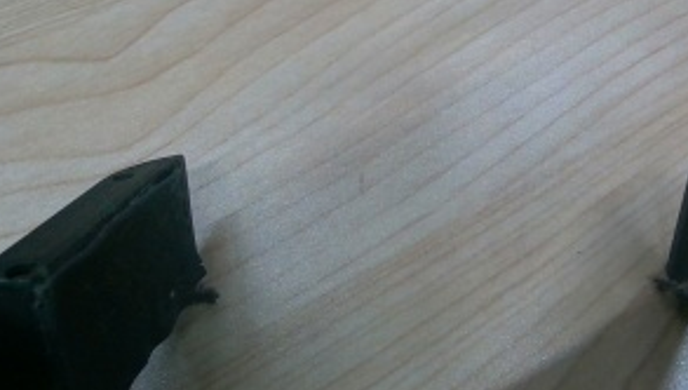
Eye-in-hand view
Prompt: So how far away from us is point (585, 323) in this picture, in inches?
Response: 4.6 in

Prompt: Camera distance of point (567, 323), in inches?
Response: 4.6 in

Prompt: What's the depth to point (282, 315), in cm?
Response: 12.0 cm

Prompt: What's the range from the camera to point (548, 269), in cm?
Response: 11.9 cm

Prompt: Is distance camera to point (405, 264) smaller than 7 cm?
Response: nope

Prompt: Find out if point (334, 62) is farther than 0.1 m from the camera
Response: yep

